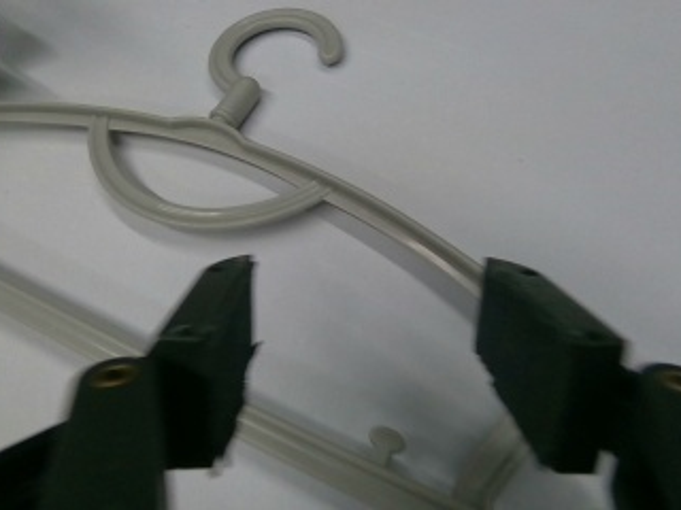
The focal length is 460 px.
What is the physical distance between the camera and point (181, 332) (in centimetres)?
7.1

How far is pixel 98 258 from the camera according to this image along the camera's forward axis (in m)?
0.185

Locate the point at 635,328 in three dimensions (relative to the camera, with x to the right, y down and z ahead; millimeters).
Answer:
(93, 23, 150)

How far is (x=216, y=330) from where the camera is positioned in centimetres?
7.2

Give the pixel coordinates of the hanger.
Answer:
[190,126]

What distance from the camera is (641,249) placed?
16.2 cm

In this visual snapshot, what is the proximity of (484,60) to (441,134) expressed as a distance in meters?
0.047

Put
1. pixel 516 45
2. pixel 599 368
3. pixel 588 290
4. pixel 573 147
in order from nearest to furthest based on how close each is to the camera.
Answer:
pixel 599 368
pixel 588 290
pixel 573 147
pixel 516 45

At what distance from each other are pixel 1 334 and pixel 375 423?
0.484ft

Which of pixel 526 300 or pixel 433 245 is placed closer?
pixel 526 300

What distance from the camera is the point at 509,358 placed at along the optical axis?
0.287ft

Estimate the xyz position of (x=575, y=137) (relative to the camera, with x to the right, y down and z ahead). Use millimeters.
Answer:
(93, -47, 187)

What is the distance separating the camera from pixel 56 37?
0.258m

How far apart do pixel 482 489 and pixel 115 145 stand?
0.669ft

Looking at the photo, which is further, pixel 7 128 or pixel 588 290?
pixel 7 128

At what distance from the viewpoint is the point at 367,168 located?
7.51 inches

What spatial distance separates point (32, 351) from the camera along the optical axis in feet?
0.554

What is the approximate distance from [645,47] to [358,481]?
212 millimetres
